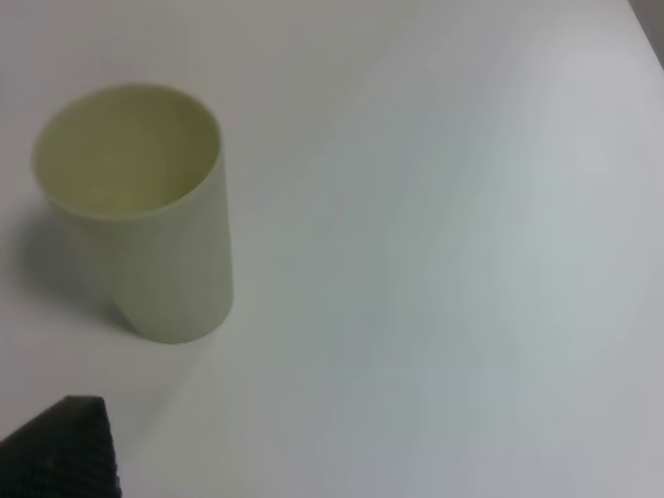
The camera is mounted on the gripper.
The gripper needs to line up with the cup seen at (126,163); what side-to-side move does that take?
From here, 12.0 cm left.
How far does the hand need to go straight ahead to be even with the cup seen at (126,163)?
About 24.6 cm, forward only.
